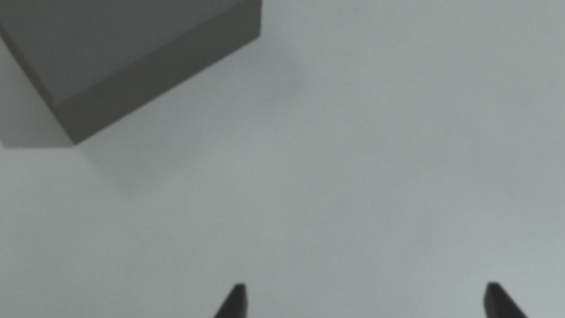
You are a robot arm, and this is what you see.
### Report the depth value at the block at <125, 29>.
Depth: 7in.

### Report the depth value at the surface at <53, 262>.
Depth: 7in.

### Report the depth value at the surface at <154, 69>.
Depth: 7in.

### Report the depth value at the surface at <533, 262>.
Depth: 7in.

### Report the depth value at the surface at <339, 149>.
Depth: 8in.

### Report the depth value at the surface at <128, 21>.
Depth: 7in.

